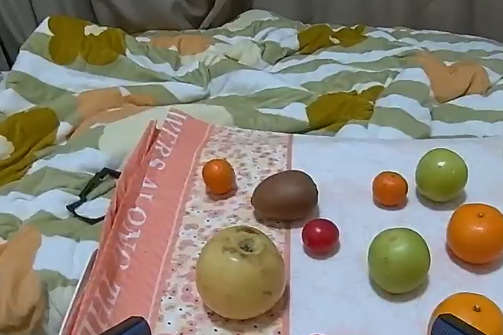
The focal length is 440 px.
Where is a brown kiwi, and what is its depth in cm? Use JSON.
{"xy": [284, 196], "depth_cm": 40.5}
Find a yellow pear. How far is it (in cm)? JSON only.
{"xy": [240, 272], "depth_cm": 31.0}
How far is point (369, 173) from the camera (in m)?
0.478
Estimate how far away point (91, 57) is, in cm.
101.9
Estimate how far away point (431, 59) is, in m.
1.060
